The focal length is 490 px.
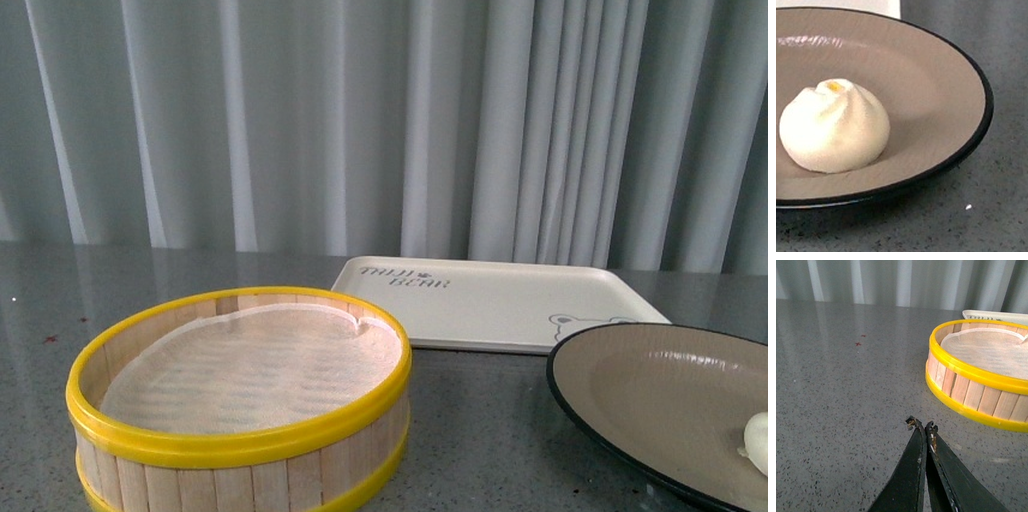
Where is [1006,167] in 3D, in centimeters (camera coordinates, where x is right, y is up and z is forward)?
(6.4, -2.5, 31.2)

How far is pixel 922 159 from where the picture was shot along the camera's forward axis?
9.17 inches

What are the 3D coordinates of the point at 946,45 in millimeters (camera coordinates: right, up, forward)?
(30, 56, 338)

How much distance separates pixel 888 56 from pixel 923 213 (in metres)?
0.128

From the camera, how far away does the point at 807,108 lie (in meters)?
0.242

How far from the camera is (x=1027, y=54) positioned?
18.30 inches

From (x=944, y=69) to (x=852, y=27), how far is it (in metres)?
0.089

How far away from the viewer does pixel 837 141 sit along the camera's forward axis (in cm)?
23.5

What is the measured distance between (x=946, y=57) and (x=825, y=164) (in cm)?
12.9

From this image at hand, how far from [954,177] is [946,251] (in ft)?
0.197

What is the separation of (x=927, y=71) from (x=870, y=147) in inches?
3.96

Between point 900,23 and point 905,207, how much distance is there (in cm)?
15.2

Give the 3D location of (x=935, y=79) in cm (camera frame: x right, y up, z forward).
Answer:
(2.1, 3.0, 31.6)

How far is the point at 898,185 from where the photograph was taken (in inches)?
8.32

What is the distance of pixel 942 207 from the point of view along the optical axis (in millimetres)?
274

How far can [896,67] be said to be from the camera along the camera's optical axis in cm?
34.1

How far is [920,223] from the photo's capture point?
0.262 m

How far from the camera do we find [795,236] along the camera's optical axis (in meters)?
0.245
